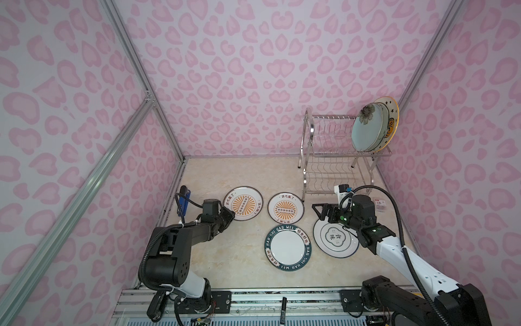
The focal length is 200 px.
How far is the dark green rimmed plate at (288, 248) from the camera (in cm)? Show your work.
Edge pixels: (264, 248), (311, 248)
Physical span ≈ 20.0 cm
Span in the image = 311 − 264 = 47 px
Depth = focal length × physical span / span in the image = 200 × 20.0 / 47 = 85.1 cm
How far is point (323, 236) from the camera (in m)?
0.91
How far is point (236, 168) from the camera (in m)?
1.20
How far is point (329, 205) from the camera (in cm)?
73.4
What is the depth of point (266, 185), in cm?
109.9
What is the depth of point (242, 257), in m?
0.86
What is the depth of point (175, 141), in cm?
117.5
